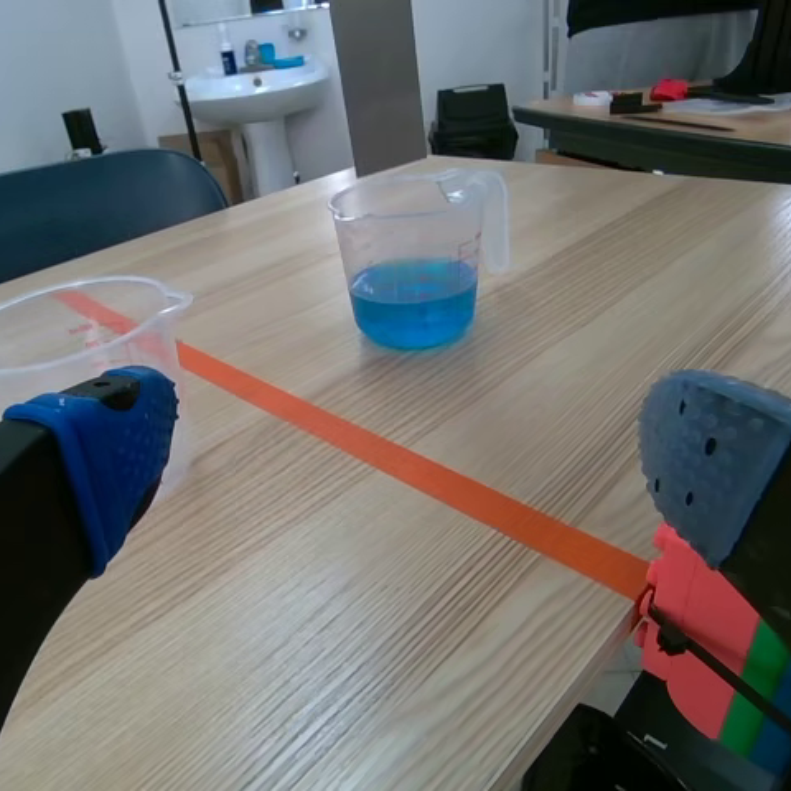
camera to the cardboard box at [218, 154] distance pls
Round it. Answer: 249 centimeters
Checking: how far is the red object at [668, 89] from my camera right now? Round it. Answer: 99 centimeters
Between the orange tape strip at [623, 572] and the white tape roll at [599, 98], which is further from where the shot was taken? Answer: the white tape roll
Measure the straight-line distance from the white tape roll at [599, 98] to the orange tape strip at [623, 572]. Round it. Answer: 104 centimeters
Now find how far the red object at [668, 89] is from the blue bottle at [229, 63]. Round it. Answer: 185 centimeters
